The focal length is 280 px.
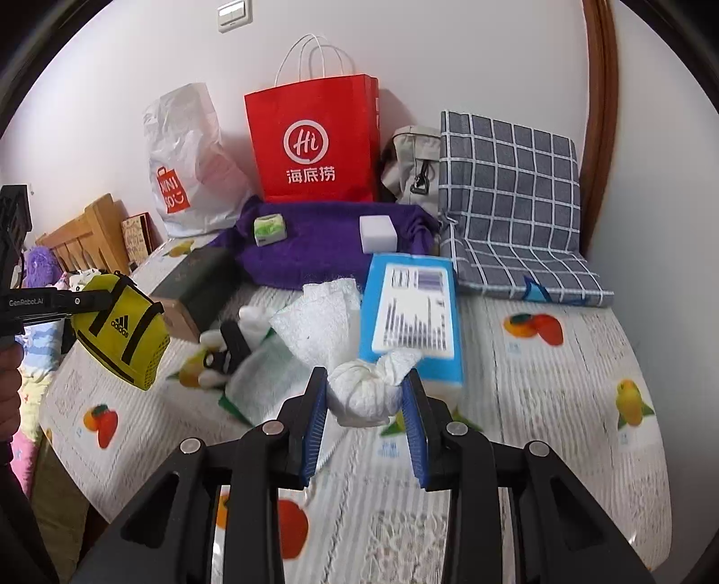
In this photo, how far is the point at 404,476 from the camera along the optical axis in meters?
0.18

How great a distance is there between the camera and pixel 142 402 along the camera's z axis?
22.7cm

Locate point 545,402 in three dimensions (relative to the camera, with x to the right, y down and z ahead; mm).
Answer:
(176, 95, 217)

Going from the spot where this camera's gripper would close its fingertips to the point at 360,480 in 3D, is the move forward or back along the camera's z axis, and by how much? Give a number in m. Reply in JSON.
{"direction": "forward", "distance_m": 0.055}

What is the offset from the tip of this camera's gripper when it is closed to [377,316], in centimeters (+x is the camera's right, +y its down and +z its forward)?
(0.9, -2.7, 10.6)

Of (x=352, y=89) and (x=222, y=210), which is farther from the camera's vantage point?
(x=222, y=210)

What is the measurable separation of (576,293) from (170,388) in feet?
1.71

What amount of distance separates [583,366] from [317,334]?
299 mm

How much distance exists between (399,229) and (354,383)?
368mm

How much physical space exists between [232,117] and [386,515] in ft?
2.50

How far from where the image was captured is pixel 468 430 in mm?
71

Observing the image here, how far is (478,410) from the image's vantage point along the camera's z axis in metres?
0.22

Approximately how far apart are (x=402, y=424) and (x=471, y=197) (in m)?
0.34

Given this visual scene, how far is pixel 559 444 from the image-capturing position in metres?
0.18

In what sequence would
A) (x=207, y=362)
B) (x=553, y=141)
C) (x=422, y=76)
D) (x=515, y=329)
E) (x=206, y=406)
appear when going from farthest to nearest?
1. (x=422, y=76)
2. (x=553, y=141)
3. (x=515, y=329)
4. (x=207, y=362)
5. (x=206, y=406)

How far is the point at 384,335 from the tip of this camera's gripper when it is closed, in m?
0.09

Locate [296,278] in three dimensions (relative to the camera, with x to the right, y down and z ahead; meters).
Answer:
(-0.088, -0.034, 0.347)

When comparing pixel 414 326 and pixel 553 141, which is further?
pixel 553 141

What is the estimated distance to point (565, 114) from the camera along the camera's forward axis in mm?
373

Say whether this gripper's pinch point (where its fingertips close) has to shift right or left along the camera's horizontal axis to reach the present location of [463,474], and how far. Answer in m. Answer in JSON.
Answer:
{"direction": "right", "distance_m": 0.022}

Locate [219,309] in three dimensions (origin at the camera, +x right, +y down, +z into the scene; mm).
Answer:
(-193, 6, 332)

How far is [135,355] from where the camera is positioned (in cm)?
16.7

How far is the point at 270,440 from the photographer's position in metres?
0.07

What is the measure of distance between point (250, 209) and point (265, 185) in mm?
57

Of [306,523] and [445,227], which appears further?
[445,227]

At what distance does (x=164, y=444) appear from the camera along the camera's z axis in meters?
0.20

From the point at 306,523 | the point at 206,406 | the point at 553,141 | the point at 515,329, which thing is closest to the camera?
the point at 306,523
